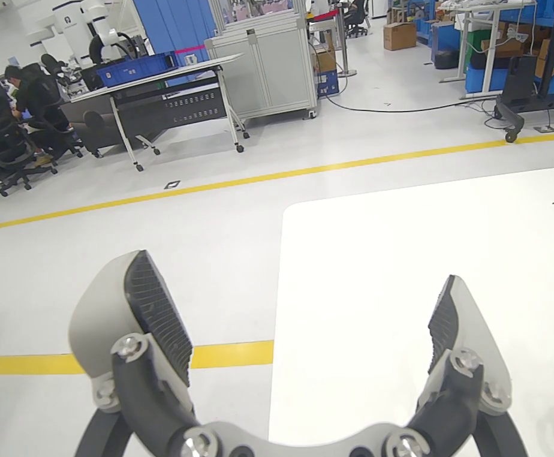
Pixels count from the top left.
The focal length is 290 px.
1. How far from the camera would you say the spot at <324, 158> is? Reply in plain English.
Its depth is about 2.25 metres.
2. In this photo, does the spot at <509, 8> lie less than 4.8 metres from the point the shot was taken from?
Yes
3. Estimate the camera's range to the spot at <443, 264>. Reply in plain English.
Close to 0.34 metres.
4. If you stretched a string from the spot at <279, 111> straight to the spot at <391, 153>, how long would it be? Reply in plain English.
Just about 1.47 metres.
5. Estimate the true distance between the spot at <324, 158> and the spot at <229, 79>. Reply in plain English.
They're about 1.43 metres apart.
